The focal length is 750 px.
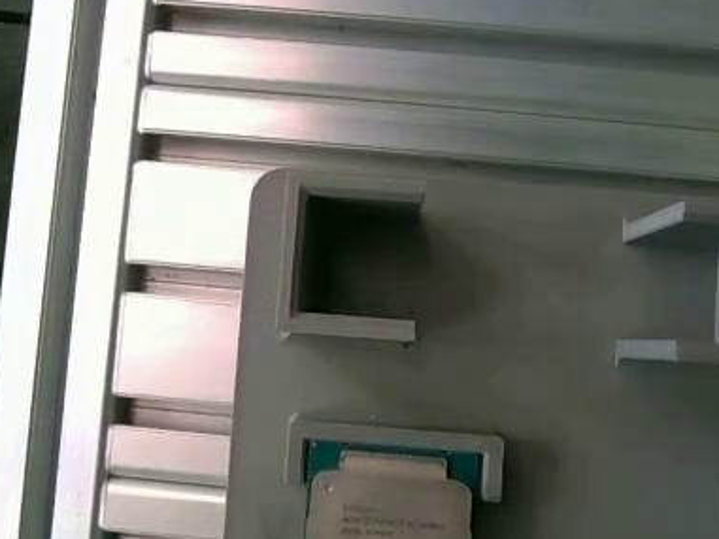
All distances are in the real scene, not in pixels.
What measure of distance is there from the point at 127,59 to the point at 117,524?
5.52 inches

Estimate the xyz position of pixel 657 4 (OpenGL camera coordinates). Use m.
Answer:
(0.089, 0.079, -0.229)

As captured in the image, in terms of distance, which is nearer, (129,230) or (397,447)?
(397,447)

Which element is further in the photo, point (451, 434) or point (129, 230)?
point (129, 230)

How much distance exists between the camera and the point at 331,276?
0.709 feet

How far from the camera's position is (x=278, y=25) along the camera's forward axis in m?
0.23

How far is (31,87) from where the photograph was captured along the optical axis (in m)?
0.23

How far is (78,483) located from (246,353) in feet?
0.21

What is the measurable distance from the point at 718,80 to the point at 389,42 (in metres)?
0.10

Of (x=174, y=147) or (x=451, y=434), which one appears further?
(x=174, y=147)

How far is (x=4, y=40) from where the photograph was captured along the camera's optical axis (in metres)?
1.10

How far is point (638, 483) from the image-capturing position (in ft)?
0.69

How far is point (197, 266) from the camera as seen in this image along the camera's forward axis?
8.76 inches

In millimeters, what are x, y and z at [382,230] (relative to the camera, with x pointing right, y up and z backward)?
(6, 11, -217)

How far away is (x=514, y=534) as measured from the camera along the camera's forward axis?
21.0cm

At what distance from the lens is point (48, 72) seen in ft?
0.74

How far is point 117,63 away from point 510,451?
0.16 meters

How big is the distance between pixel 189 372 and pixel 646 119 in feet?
0.51

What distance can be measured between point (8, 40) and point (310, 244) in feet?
3.57

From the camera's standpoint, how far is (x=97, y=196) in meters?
0.22

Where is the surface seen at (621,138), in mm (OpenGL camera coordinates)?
(78, 39, -226)
